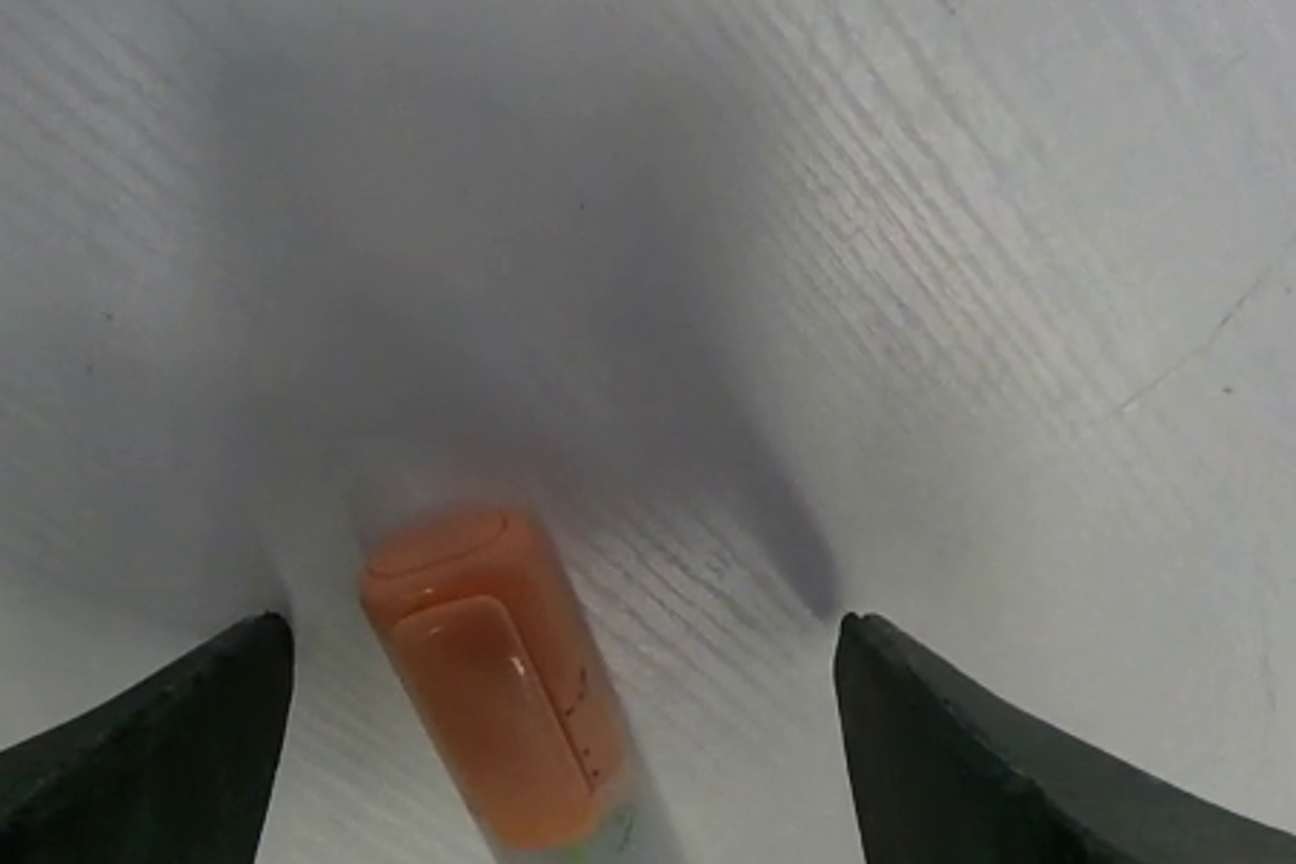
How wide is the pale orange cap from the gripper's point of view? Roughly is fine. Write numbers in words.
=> One inch
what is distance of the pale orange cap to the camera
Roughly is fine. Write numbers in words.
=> Five inches
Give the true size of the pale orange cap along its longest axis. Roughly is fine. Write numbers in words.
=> Two inches
